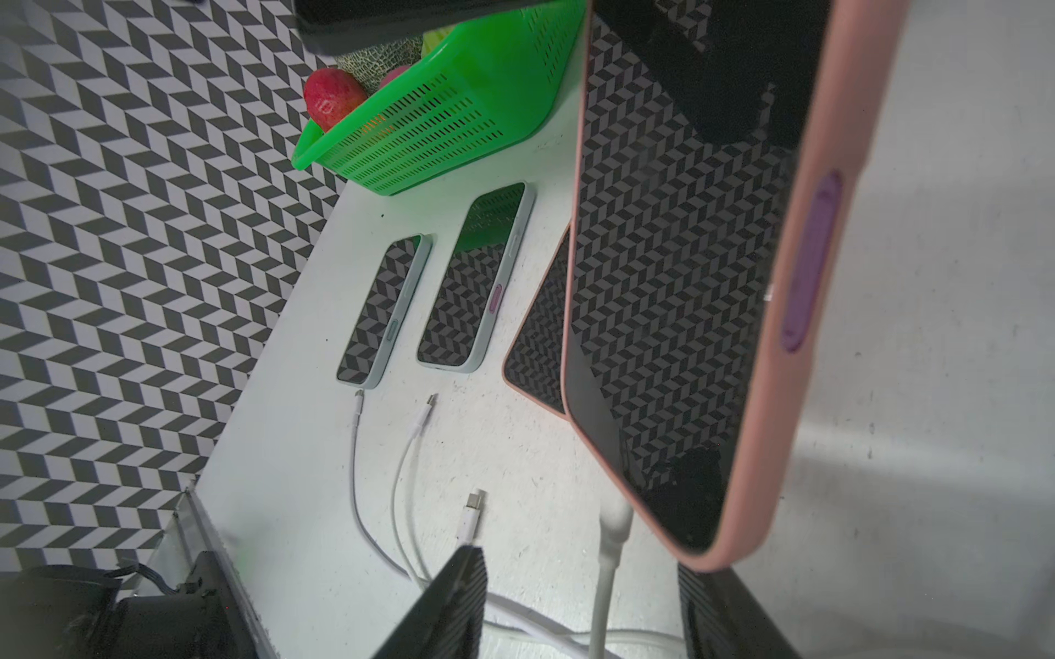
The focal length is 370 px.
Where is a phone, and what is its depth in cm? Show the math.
Location: (452, 348)
Edge pixels: (445, 369), (508, 185)
Size in pixels = √((508 - 445)² + (369 - 185)²) = 194 px
Physical size ≈ 14.2 cm
Depth = focal length · physical size / size in pixels = 370 · 14.2 / 194 = 27.1 cm
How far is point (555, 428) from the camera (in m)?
0.200
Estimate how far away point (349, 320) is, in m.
0.404
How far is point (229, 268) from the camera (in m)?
0.547
